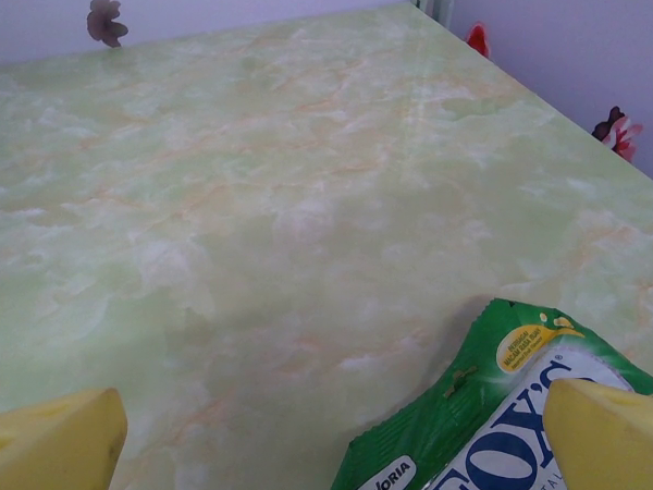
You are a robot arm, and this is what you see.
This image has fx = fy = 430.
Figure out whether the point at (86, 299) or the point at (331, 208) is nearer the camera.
The nearer one is the point at (86, 299).
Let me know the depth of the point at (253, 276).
Close to 20.5 cm.
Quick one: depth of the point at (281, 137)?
The depth is 28.1 cm.
